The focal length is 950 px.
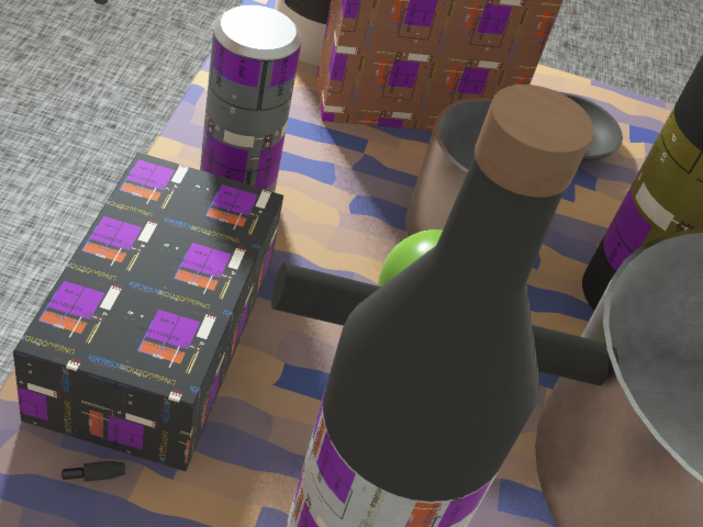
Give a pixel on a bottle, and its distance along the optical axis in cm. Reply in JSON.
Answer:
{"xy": [447, 340], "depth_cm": 31.1}

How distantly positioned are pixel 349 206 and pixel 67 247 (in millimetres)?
868

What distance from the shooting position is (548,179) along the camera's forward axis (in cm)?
26.8

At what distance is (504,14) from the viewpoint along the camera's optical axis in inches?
26.68

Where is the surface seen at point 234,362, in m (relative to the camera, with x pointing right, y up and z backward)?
(-0.069, -0.059, -0.564)

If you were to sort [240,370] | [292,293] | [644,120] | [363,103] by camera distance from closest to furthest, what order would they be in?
1. [292,293]
2. [240,370]
3. [363,103]
4. [644,120]

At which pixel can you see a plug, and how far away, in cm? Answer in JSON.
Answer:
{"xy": [96, 471], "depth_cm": 49.1}

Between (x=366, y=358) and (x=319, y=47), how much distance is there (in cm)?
48.5

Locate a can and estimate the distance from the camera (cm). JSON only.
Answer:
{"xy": [249, 94], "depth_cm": 57.3}

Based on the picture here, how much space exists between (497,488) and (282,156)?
0.291 meters

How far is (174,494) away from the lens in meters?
0.500

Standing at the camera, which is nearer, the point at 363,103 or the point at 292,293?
the point at 292,293

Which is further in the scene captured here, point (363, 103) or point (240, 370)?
point (363, 103)

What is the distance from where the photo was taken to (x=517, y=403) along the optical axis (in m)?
0.332

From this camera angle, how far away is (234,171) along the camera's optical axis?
0.617 metres

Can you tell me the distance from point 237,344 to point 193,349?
8.5 cm

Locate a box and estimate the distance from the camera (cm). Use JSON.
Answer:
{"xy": [149, 312], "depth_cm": 49.8}

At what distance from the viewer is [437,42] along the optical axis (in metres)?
0.690

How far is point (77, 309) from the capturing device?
1.611 feet

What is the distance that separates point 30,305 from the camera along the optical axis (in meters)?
1.345

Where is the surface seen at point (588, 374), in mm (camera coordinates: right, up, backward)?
(116, -54, -467)
